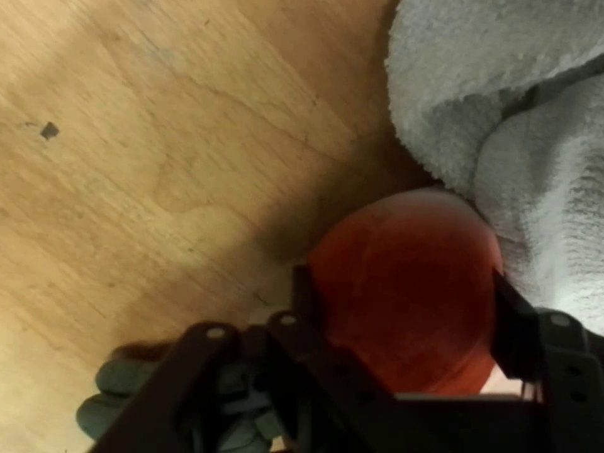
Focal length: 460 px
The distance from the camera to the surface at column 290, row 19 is 0.15 m.
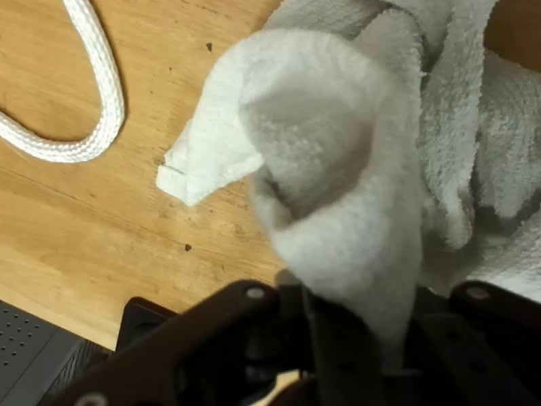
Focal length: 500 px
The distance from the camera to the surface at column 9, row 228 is 0.38 m.
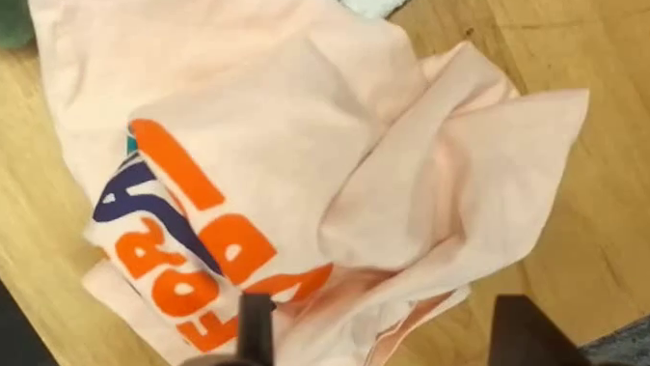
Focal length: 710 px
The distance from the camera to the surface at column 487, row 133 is 0.32 m.
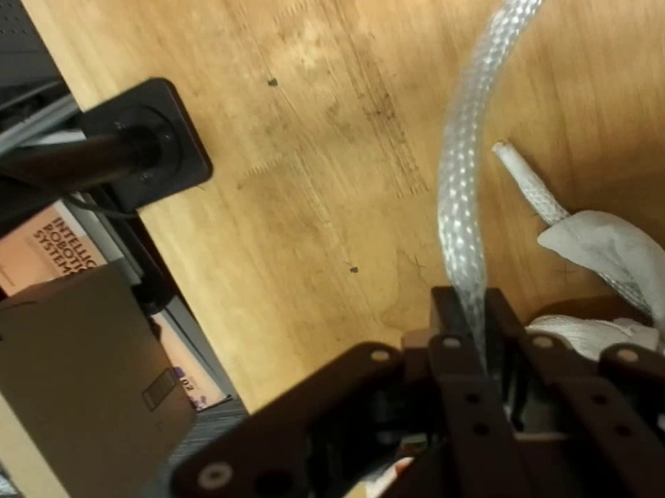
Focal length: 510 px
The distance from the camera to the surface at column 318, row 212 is 0.36 m.
